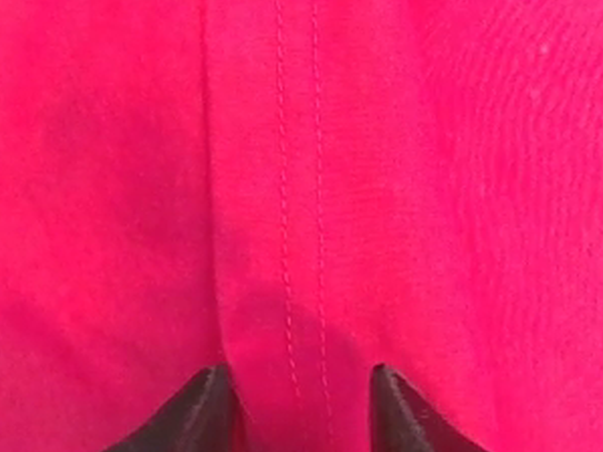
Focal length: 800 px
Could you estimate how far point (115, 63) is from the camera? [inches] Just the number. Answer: 6.2
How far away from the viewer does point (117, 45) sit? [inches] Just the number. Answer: 6.2
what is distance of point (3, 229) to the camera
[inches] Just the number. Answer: 6.3
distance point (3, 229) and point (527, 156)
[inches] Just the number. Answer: 4.3
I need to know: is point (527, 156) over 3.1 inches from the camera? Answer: yes
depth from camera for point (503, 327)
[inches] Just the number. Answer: 6.7
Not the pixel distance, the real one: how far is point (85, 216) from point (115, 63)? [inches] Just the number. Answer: 1.2
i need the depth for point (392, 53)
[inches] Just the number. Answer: 6.1
